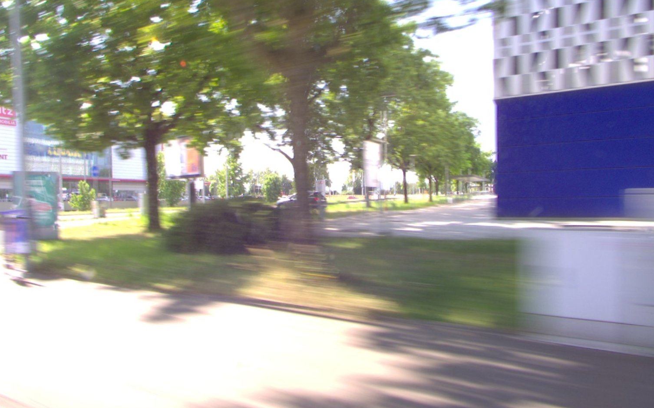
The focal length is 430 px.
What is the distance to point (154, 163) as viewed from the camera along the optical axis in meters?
16.4

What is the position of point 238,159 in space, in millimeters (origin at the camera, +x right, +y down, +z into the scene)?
(-4330, -2112, 20694)

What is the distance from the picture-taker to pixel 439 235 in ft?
42.3

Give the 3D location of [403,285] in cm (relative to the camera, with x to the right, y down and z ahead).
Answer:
(107, 110, 603)

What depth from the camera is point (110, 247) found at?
11.3m

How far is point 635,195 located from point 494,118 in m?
5.64

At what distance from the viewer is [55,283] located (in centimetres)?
737

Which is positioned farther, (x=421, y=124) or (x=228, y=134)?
(x=421, y=124)

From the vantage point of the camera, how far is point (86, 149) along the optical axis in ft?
50.3

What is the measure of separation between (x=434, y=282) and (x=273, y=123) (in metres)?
17.6

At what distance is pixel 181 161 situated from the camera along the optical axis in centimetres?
2943

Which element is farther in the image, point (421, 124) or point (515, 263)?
point (421, 124)

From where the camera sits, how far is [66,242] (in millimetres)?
13116

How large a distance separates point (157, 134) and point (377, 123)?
29.3 m

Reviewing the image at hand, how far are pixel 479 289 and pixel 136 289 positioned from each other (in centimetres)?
519

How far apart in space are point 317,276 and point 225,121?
15.0 metres

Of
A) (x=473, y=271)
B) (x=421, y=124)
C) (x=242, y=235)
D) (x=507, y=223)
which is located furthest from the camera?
(x=421, y=124)

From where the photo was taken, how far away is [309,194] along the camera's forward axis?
612 cm

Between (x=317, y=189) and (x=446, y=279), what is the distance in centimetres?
236

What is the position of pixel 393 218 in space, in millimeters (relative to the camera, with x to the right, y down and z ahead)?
(3194, 671, 20962)

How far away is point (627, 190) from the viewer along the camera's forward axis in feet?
53.1

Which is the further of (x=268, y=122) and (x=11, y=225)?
(x=268, y=122)

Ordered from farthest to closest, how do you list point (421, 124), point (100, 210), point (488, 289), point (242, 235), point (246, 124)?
point (421, 124)
point (100, 210)
point (246, 124)
point (242, 235)
point (488, 289)
